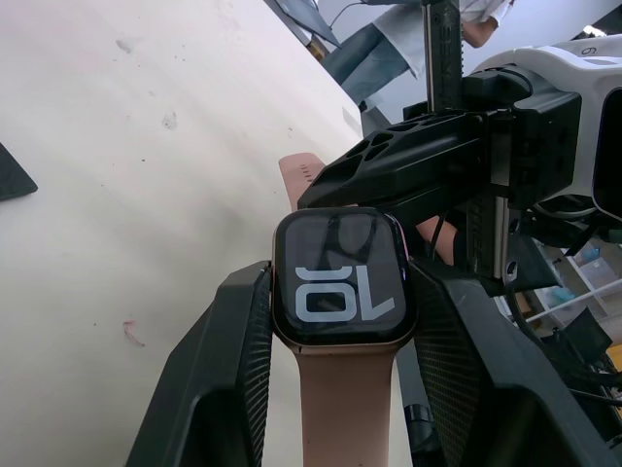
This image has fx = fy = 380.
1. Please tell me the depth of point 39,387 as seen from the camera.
10.7 centimeters
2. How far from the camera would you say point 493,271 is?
14.5 centimeters
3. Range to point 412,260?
9.5 centimeters
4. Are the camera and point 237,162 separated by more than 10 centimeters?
yes
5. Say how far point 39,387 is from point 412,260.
10.8 centimeters
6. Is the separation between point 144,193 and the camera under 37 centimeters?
yes
